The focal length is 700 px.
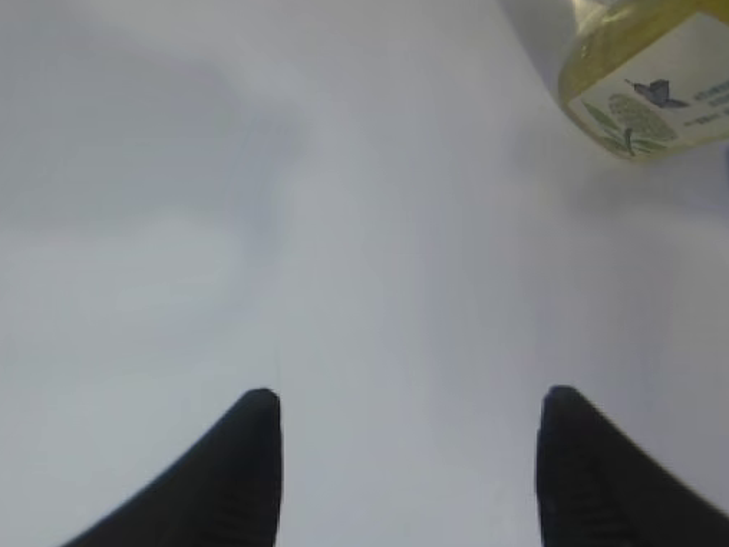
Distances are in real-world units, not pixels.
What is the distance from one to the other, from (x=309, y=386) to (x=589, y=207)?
0.461ft

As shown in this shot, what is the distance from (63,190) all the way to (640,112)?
221 millimetres

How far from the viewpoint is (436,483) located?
0.970 feet

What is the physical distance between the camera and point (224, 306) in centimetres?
28.9

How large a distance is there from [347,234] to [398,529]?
4.83 inches

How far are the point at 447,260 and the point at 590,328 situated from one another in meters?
0.069

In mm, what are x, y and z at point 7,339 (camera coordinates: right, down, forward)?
(-138, 25, 284)

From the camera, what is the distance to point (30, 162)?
0.283 m

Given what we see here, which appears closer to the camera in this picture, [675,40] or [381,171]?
[675,40]

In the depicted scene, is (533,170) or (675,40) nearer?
(675,40)

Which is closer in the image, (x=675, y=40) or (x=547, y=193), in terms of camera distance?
(x=675, y=40)

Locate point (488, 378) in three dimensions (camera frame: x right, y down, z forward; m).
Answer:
(0.052, 0.044, 0.296)

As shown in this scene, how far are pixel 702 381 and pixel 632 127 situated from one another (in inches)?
4.69

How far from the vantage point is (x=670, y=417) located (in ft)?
0.991

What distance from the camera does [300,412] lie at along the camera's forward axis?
29.2cm

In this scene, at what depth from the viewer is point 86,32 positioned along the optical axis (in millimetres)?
283

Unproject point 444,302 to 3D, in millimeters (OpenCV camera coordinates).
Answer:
(33, 12, 295)

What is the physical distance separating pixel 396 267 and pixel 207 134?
0.308 ft

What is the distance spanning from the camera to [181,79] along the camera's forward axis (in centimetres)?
28.6

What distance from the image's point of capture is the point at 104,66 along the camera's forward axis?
0.284m

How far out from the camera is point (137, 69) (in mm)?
285
